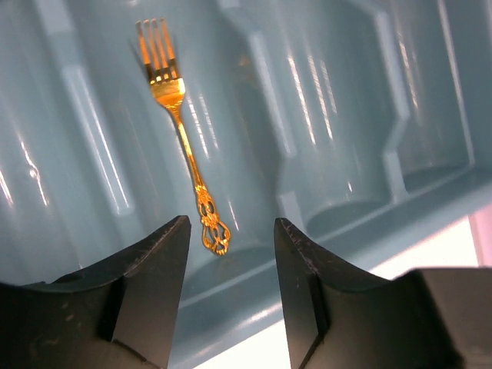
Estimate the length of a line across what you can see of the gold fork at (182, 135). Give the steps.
True span ≈ 20.9 cm
Endpoints: (146, 19), (219, 254)
Apparent span = sqrt((219 - 146)^2 + (254 - 19)^2) = 246 px
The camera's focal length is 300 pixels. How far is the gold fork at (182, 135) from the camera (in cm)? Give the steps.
Distance from the camera = focal length * true span / apparent span = 300 * 20.9 / 246 = 25.5 cm
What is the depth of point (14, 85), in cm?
21.4
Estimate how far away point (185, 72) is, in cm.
25.5
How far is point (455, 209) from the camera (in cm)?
26.7
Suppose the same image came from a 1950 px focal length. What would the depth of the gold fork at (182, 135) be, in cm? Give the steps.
Distance from the camera = focal length * true span / apparent span = 1950 * 20.9 / 246 = 165.7 cm
